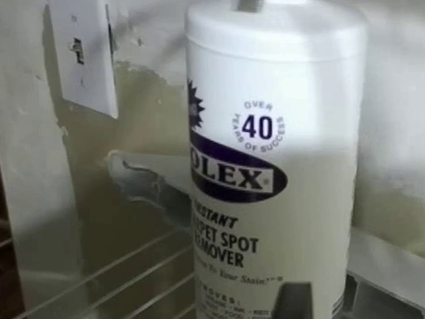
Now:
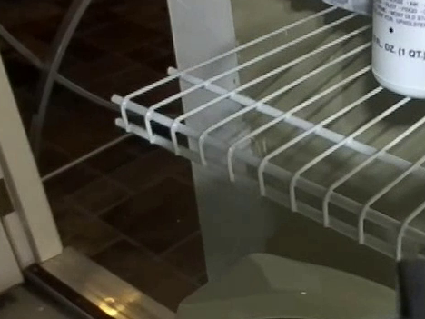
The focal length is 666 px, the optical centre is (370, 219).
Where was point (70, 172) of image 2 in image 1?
out of view
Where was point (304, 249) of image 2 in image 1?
out of view
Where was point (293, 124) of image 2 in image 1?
out of view
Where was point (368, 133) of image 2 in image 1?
out of view
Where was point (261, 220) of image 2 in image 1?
out of view
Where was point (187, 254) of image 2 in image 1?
out of view
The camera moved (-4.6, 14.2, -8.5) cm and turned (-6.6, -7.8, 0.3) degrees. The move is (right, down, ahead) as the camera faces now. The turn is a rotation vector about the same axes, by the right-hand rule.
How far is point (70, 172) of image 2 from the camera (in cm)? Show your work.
Same point in image 1: out of view, so can't triangulate
Estimated depth ~ 226.2 cm
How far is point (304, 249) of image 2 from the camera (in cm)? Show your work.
Same point in image 1: out of view, so can't triangulate
Estimated depth ~ 96.8 cm
